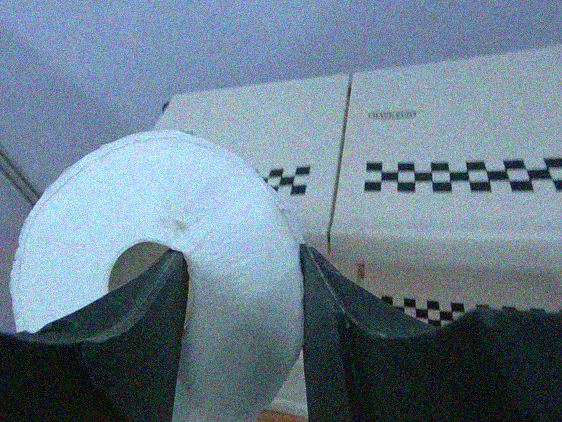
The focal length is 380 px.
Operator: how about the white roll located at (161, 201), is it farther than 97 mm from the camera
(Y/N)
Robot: Y
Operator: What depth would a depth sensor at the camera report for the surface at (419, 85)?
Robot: Maybe 390 mm.
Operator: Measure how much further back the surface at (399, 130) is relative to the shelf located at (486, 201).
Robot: By about 76 mm.
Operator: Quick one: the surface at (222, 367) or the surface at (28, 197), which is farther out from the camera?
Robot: Farther: the surface at (28, 197)
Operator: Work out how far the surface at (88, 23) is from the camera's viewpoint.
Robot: Depth: 551 mm.
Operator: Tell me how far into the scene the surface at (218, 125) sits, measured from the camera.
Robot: 417 mm from the camera.
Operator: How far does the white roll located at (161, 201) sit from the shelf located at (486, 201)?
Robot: It comes to 232 mm.
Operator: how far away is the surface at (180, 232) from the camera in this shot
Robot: 126 mm from the camera.
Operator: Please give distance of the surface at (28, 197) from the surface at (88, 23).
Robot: Roughly 498 mm.
